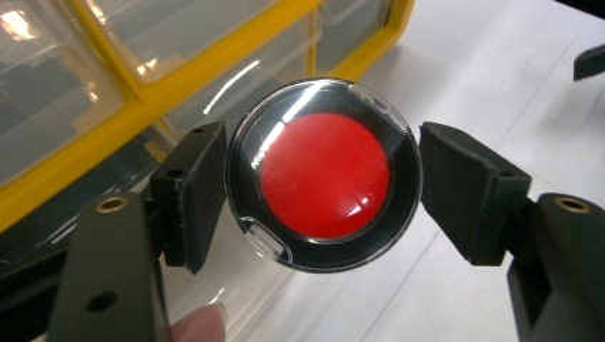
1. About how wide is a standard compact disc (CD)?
A standard CD is about 12 centimeters wide.
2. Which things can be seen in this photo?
Gripper jaws, round red-centered case, yellow-framed clear compartments, fingertip, pale surface
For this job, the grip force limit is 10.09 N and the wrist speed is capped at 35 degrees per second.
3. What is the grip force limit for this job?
10.09 N
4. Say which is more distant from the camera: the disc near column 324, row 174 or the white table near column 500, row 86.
white table
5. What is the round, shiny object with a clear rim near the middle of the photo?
A round clear-lidded case, red inside
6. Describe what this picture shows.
A black two-jaw gripper holds a round clear-lidded case with a red center above a pale surface, beside clear compartments with yellow frames.
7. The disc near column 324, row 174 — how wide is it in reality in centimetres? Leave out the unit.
5.7
